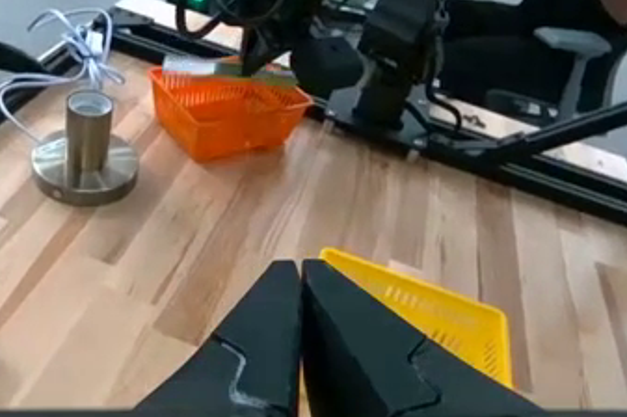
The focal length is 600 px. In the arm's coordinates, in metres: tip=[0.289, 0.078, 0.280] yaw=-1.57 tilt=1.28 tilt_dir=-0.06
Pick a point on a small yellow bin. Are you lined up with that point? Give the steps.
Small yellow bin: pixel (464, 322)
Where the gripper would land if it went straight down: below the image
Offset right in the image: about 0.219 m
Offset up in the image: about 0.254 m
Image right, in the arm's axes = (cos(yaw), sin(yaw)) = (cos(-1.57), sin(-1.57)) = (0.001, -1.000)
Image up, in the arm's axes = (-sin(yaw), cos(yaw)) = (1.000, 0.001)
Move = offset right * image right + offset up * image up = 0.219 * (0.001, -1.000) + 0.254 * (1.000, 0.001) = (0.254, -0.219) m
Goal = tip + move = (0.289, 0.078) + (0.254, -0.219) = (0.543, -0.141) m
Length of the move = sqrt(0.254^2 + (-0.219)^2) = 0.335 m
Lined up (within 0.02 m)? 0.335 >= 0.02, so no
